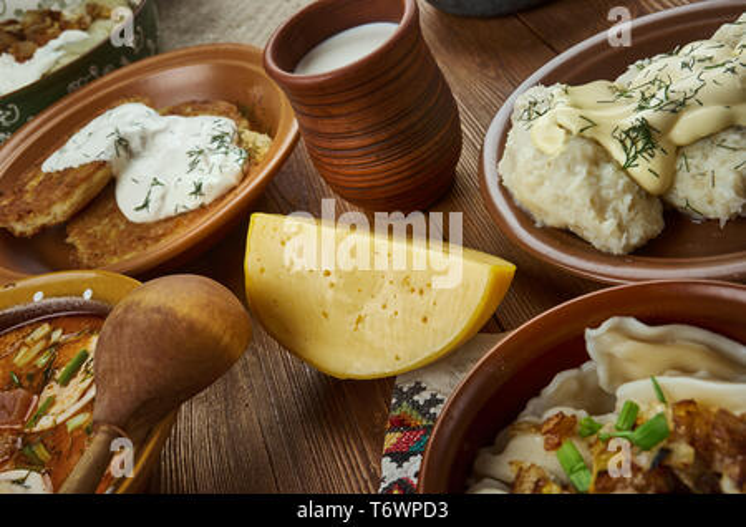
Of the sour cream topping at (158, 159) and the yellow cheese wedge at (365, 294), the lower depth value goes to the yellow cheese wedge.
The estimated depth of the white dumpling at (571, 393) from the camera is 43.7 cm.
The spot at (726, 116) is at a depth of 48.8 cm.
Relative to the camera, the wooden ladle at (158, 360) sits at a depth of 46.8 cm.
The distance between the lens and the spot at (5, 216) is 66.0 cm.
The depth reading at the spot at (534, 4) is 70.6 cm.
